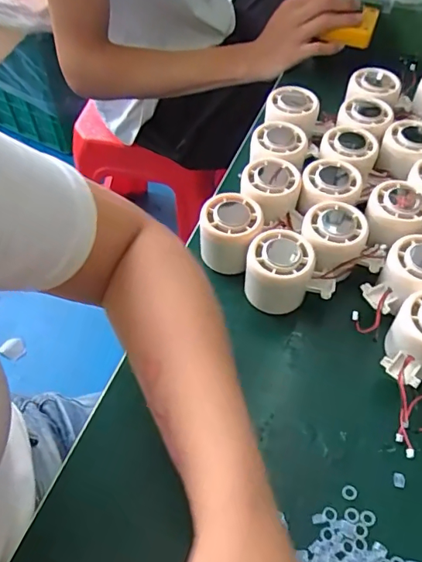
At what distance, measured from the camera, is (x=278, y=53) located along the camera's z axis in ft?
2.07

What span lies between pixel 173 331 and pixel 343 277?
22.2cm

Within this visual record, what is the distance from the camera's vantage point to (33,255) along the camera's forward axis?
10.88 inches

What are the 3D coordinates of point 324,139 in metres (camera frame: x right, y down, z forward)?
(0.114, -0.141, 0.492)

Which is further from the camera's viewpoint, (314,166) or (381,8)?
(381,8)

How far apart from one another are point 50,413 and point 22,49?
1.21 metres

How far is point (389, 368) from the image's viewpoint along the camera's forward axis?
14.76 inches

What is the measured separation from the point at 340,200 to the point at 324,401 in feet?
0.59

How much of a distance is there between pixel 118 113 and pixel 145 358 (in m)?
0.71

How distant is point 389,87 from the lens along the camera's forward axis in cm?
54.2

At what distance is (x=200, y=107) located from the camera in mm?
788

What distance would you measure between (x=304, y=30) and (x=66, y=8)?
0.33m

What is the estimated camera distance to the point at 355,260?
1.400 ft

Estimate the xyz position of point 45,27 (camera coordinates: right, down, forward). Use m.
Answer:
(-0.445, -0.680, 1.321)

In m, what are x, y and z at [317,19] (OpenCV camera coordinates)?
(0.128, -0.314, 0.593)

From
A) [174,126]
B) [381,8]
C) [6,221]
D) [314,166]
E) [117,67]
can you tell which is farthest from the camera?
[174,126]

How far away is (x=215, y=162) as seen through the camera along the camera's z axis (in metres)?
0.86

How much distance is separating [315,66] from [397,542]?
1.900 ft

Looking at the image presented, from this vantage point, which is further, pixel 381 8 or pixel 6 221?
pixel 381 8

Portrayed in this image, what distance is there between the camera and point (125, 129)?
0.90 meters

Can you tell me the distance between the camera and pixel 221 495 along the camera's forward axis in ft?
0.69

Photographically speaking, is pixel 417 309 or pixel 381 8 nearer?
pixel 417 309

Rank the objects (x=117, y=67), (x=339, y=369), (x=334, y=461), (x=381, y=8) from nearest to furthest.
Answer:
(x=334, y=461) < (x=339, y=369) < (x=381, y=8) < (x=117, y=67)
